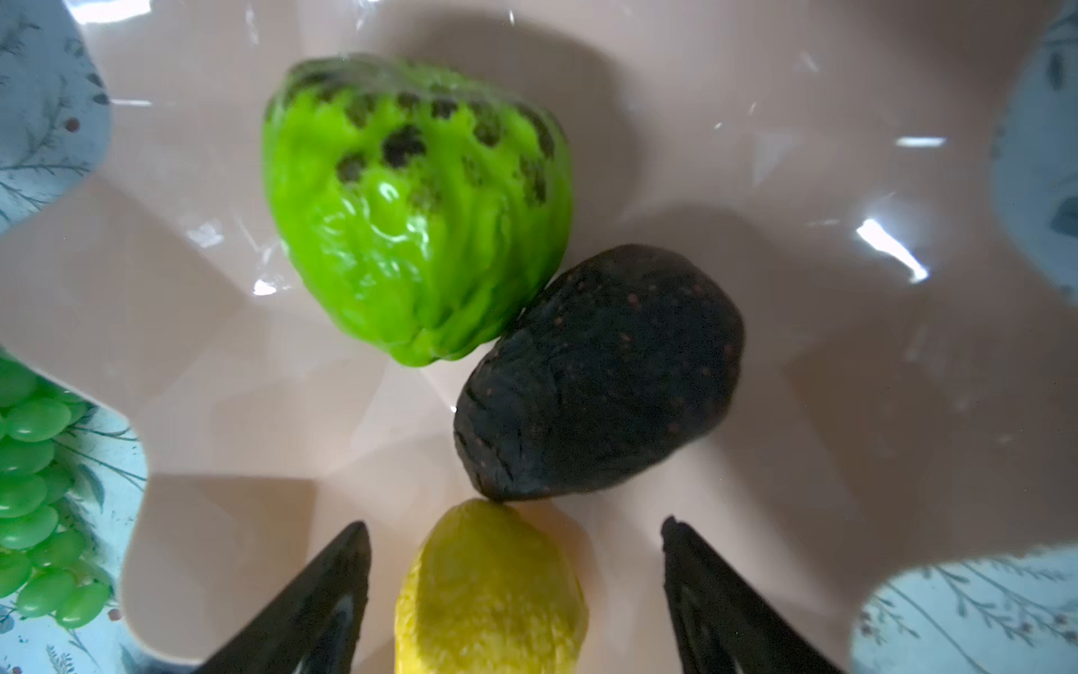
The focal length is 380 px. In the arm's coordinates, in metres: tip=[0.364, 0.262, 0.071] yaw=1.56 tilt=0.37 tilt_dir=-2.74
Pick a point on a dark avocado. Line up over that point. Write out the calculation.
Dark avocado: at (595, 402)
Going straight down, the gripper lands at: (529, 524)
Gap right in the picture ≈ 0.017 m
Gap up in the picture ≈ 0.037 m
Picture right, in the arm's axes = (cos(yaw), sin(yaw)) = (cos(1.56), sin(1.56)) = (0.011, 1.000)
Picture up, in the arm's axes = (-sin(yaw), cos(yaw)) = (-1.000, 0.011)
Move = gap right · picture right + gap up · picture up = 0.017 · (0.011, 1.000) + 0.037 · (-1.000, 0.011) = (-0.037, 0.017) m
Target = tip + move = (0.364, 0.262) + (-0.037, 0.017) = (0.327, 0.279) m
Length of the move = √((-0.037)² + 0.017²) = 0.041 m
Already lined up (within 0.02 m)? 0.041 ≥ 0.02, so no
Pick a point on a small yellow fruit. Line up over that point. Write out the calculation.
Small yellow fruit: at (490, 588)
Going straight down, the gripper lands at: (529, 524)
Gap right in the picture ≈ -0.008 m
Gap up in the picture ≈ -0.009 m
Picture right, in the arm's axes = (cos(yaw), sin(yaw)) = (cos(1.56), sin(1.56)) = (0.011, 1.000)
Picture up, in the arm's axes = (-sin(yaw), cos(yaw)) = (-1.000, 0.011)
Move = gap right · picture right + gap up · picture up = -0.008 · (0.011, 1.000) + (-0.009) · (-1.000, 0.011) = (0.009, -0.008) m
Target = tip + move = (0.364, 0.262) + (0.009, -0.008) = (0.373, 0.254) m
Length of the move = √(0.009² + (-0.008)²) = 0.012 m
Already lined up (within 0.02 m)? 0.012 < 0.02, so yes
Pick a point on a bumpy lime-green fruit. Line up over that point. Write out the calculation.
Bumpy lime-green fruit: at (414, 215)
Going straight down, the gripper lands at: (529, 524)
Gap right in the picture ≈ -0.015 m
Gap up in the picture ≈ 0.072 m
Picture right, in the arm's axes = (cos(yaw), sin(yaw)) = (cos(1.56), sin(1.56)) = (0.011, 1.000)
Picture up, in the arm's axes = (-sin(yaw), cos(yaw)) = (-1.000, 0.011)
Move = gap right · picture right + gap up · picture up = -0.015 · (0.011, 1.000) + 0.072 · (-1.000, 0.011) = (-0.072, -0.014) m
Target = tip + move = (0.364, 0.262) + (-0.072, -0.014) = (0.292, 0.248) m
Length of the move = √((-0.072)² + (-0.014)²) = 0.073 m
Already lined up (within 0.02 m)? 0.073 ≥ 0.02, so no
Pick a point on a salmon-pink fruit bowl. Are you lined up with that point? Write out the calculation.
Salmon-pink fruit bowl: at (233, 361)
Going straight down, the gripper lands at: (529, 524)
Gap right in the picture ≈ -0.102 m
Gap up in the picture ≈ 0.036 m
Picture right, in the arm's axes = (cos(yaw), sin(yaw)) = (cos(1.56), sin(1.56)) = (0.011, 1.000)
Picture up, in the arm's axes = (-sin(yaw), cos(yaw)) = (-1.000, 0.011)
Move = gap right · picture right + gap up · picture up = -0.102 · (0.011, 1.000) + 0.036 · (-1.000, 0.011) = (-0.037, -0.102) m
Target = tip + move = (0.364, 0.262) + (-0.037, -0.102) = (0.327, 0.160) m
Length of the move = √((-0.037)² + (-0.102)²) = 0.109 m
Lined up (within 0.02 m)? 0.109 ≥ 0.02, so no
